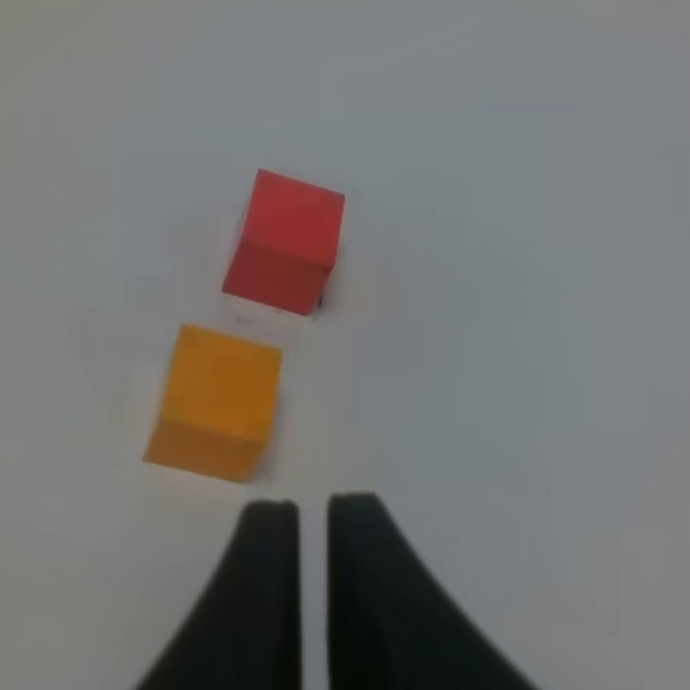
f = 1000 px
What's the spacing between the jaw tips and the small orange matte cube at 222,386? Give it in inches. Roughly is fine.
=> Roughly 9 in.
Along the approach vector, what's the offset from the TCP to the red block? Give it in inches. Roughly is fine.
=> 11 in more.
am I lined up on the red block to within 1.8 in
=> No.
